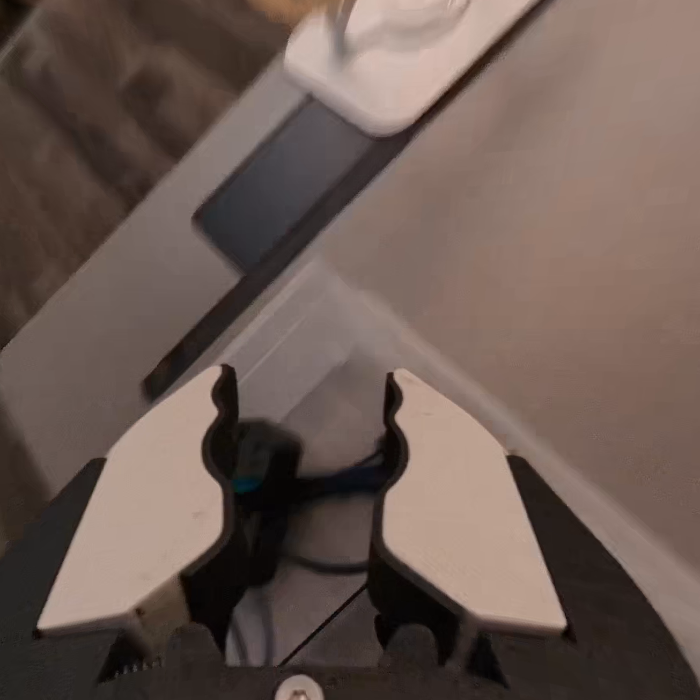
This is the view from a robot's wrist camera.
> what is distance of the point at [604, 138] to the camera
Approximately 13.5 inches.
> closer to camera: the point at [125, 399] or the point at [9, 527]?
The point at [125, 399], by the look of it.
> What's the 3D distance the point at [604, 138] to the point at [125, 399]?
16.9 inches or so.
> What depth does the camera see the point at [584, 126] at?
It's about 13.8 inches away.
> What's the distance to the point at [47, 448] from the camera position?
It's about 14.9 inches away.
